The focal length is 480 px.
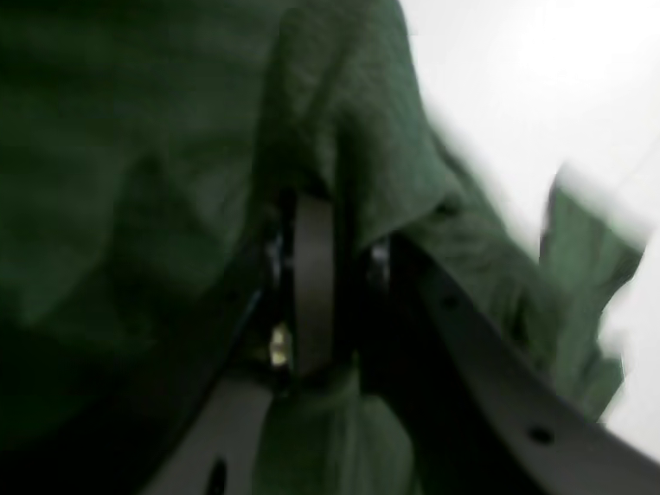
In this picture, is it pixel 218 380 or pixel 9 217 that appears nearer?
pixel 218 380

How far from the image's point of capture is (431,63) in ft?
1.154

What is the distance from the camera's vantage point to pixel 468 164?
36.0 cm

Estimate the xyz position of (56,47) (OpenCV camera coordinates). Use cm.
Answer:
(-14.0, -10.3, 24.8)

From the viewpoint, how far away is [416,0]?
349 millimetres

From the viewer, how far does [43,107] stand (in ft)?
0.811

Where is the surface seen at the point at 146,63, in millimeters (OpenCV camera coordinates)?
(-101, -101, 265)

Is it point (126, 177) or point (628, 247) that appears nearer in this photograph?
point (126, 177)

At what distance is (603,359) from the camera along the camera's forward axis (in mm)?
387

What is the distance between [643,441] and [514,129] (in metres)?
0.301

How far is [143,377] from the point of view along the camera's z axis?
65 mm

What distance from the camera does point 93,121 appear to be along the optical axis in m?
0.256

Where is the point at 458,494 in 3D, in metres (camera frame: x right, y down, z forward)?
(0.019, 0.036, 0.068)

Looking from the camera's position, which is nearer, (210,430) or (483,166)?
(210,430)

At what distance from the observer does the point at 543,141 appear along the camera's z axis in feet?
1.261

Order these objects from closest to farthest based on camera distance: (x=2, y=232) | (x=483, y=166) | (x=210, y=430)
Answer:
1. (x=210, y=430)
2. (x=2, y=232)
3. (x=483, y=166)

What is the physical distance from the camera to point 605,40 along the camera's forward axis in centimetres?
41.0

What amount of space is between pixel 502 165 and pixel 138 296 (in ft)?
0.914

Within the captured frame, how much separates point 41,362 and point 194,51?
0.185 meters

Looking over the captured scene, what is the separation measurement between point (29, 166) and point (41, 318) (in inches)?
3.01

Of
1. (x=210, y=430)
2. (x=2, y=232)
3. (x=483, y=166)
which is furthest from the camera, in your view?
(x=483, y=166)

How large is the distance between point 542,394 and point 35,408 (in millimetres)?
257

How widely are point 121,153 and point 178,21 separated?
81mm
